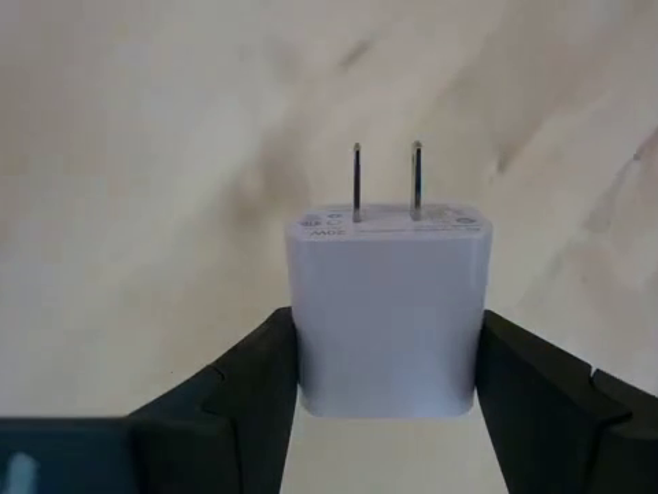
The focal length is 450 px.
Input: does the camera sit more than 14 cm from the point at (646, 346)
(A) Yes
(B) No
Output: A
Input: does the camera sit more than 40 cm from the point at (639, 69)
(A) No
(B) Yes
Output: A
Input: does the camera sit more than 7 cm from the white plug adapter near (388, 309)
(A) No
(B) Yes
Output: B
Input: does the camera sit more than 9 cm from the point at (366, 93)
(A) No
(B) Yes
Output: B
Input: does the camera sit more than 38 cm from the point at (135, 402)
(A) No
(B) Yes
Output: A
